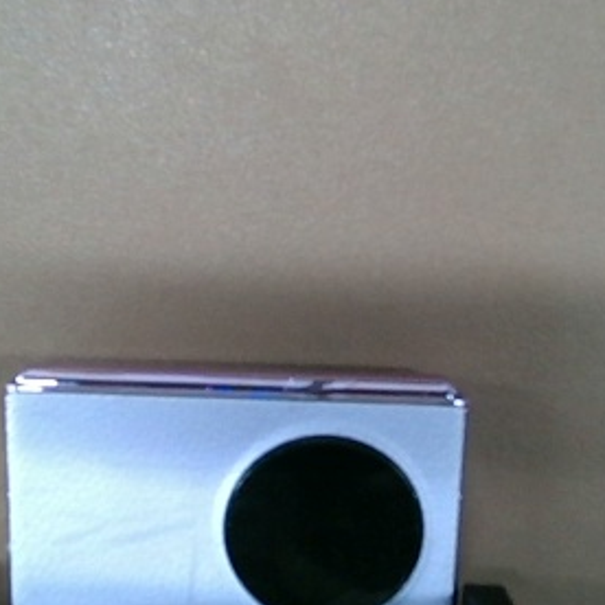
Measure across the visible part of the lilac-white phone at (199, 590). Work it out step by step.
Physical span ≈ 7.1 cm
Edges: (12, 590), (452, 590)
Span in the image = 452 - 12 = 440 px
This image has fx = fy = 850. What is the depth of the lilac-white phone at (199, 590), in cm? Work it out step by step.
Depth = focal length * physical span / span in the image = 850 * 7.1 / 440 = 13.7 cm
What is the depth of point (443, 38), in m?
0.143
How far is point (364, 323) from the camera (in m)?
0.150
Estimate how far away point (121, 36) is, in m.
0.144
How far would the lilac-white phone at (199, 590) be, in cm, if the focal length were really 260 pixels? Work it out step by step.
Depth = focal length * physical span / span in the image = 260 * 7.1 / 440 = 4.2 cm
